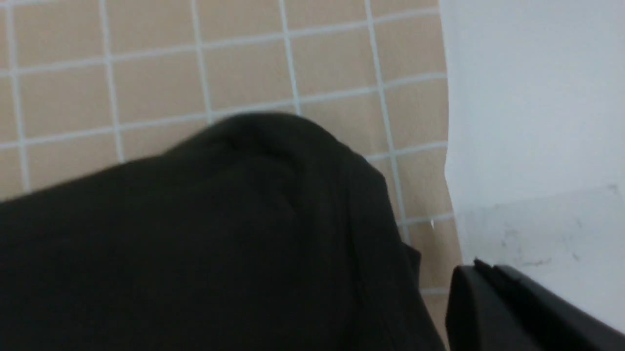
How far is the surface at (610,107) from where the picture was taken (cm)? 24.6 centimetres.
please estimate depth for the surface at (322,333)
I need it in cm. 21.8 centimetres.
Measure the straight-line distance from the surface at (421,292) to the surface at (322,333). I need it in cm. 6.0 centimetres.
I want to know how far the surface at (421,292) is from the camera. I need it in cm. 24.1 centimetres.
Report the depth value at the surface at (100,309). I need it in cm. 21.8 centimetres.
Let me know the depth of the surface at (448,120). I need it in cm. 24.5 centimetres.
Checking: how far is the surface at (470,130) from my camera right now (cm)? 24.5 centimetres.
